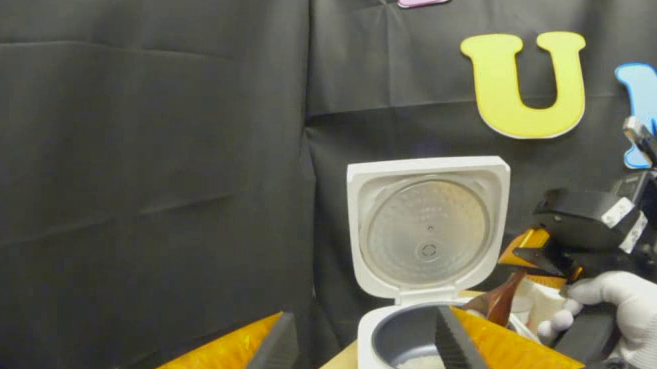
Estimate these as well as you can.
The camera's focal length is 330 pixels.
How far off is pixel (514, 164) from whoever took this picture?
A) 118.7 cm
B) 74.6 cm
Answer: B
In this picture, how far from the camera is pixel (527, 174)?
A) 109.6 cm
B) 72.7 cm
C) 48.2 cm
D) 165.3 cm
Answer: B
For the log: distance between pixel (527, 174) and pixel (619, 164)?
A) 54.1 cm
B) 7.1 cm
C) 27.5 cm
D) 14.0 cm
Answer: C
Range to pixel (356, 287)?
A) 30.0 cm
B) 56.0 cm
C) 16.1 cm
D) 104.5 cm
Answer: D
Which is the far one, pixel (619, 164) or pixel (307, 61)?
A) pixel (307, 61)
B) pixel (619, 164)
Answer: A
